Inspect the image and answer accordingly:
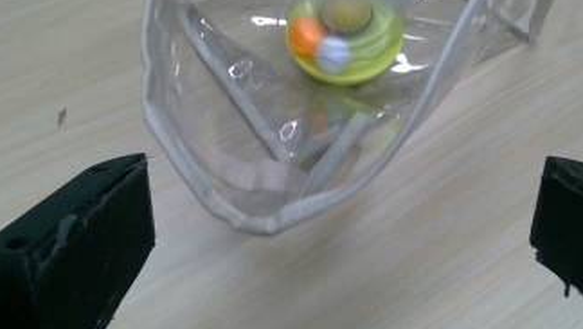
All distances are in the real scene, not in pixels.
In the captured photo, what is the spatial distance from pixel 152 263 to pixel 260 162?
0.096m

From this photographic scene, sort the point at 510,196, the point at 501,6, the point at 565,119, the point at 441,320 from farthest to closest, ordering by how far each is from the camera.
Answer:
the point at 501,6 > the point at 565,119 > the point at 510,196 > the point at 441,320

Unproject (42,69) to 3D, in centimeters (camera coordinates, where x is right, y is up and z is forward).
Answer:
(-20.7, 8.0, 32.8)

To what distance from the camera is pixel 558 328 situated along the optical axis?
0.223 meters

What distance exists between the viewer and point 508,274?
0.239 m

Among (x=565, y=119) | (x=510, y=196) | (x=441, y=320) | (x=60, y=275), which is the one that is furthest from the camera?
(x=565, y=119)

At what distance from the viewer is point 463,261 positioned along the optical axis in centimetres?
24.3

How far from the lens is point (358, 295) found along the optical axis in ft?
0.775

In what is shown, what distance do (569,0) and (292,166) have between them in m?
0.313

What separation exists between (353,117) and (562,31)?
215 mm

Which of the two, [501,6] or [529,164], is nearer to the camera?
[529,164]

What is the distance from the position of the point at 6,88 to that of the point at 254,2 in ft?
0.715

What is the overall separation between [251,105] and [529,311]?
230mm

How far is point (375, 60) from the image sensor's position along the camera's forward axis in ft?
0.900

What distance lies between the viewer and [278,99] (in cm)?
30.2

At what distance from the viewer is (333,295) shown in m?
0.237

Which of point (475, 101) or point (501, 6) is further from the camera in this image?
point (501, 6)

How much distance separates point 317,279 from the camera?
0.242 metres

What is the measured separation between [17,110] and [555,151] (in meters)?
0.409

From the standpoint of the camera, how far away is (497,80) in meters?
0.308

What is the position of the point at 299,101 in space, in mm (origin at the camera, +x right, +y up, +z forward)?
(6, 49, 300)

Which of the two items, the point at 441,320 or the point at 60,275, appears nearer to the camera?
the point at 60,275

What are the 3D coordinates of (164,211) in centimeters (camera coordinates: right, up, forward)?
(-8.5, -3.1, 26.6)
